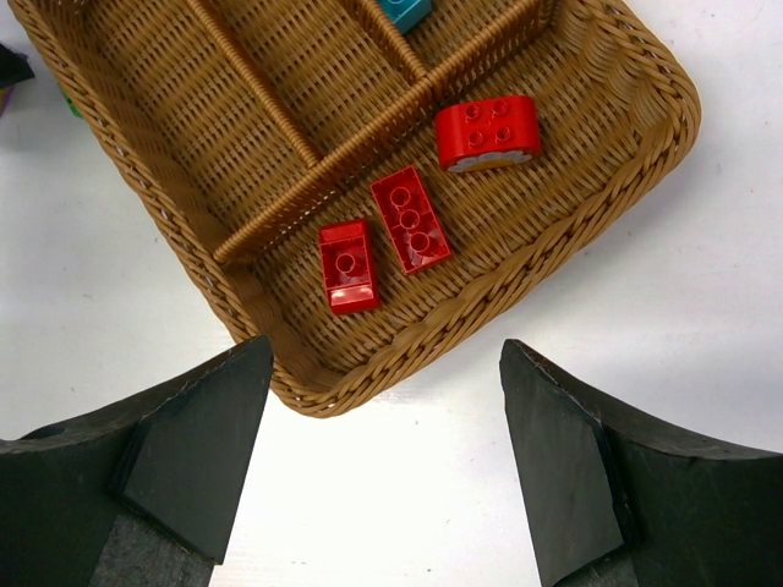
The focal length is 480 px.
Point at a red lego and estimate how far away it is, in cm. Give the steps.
Position in the image: (485, 133)
Endpoints: (437, 142), (537, 125)
Span in the image = √((537 − 437)² + (142 − 125)²) = 101 px
True span ≈ 6.0 cm
Distance = focal length × true span / span in the image = 480 × 6.0 / 101 = 28.5 cm
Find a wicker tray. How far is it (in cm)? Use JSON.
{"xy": [251, 119], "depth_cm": 35.0}
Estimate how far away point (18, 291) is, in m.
0.398
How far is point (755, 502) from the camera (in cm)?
4.6
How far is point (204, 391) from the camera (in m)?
0.101
